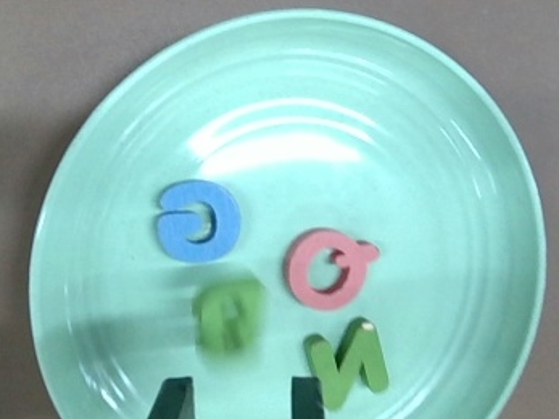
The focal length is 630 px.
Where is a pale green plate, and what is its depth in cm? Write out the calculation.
Position in the image: (440, 142)
Opposite edges: (42, 374), (525, 157)
Apparent size = √((525 - 42)² + (374 - 157)²) = 530 px
True size ≈ 19.6 cm
Distance = focal length × true size / apparent size = 630 × 19.6 / 530 = 23.3 cm
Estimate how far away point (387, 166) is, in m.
0.250
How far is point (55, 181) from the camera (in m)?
0.201
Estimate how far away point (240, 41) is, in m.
0.219
